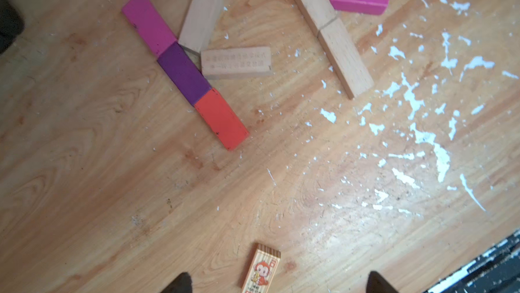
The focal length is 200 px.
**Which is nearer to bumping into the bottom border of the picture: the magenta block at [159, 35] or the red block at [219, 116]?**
the red block

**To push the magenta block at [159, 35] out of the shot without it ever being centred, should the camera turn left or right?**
right

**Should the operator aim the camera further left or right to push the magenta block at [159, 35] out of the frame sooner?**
right

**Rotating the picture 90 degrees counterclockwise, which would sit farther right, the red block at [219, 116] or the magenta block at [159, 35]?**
the red block

